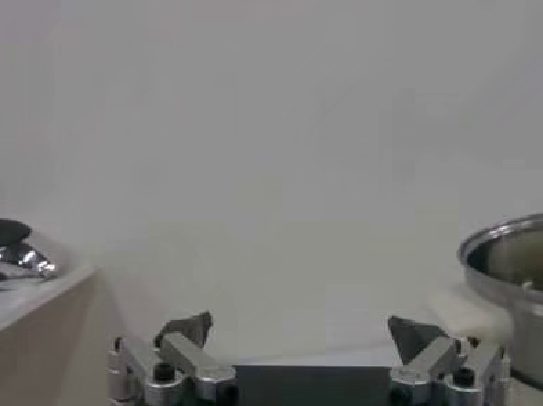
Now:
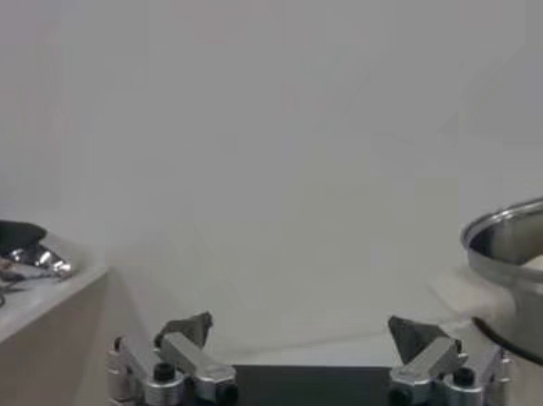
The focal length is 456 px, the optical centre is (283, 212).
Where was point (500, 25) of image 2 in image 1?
[501, 38]
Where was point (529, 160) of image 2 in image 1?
[526, 176]
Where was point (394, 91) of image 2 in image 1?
[392, 101]
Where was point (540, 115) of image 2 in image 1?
[538, 130]
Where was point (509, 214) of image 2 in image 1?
[506, 230]
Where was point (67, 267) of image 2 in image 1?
[51, 267]
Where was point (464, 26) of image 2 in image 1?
[465, 38]
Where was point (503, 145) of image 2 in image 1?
[500, 159]
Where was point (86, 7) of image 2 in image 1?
[81, 2]
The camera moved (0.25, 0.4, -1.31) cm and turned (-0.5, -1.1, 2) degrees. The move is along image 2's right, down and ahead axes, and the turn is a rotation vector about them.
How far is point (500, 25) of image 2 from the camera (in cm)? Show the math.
Same point in image 1: (501, 38)
Lens distortion: small
Without the rotation = (501, 38) rotated by (0.5, 1.1, -2) degrees = (506, 24)
Parallax in x = 506 - 500 = 6 px, too small to triangulate
Depth ≈ 66.0 cm
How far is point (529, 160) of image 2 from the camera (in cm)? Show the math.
Same point in image 1: (526, 176)
Lens distortion: small
Without the rotation = (526, 176) rotated by (0.5, 1.1, -2) degrees = (536, 163)
Parallax in x = 536 - 529 = 7 px, too small to triangulate
Depth ≈ 68.6 cm
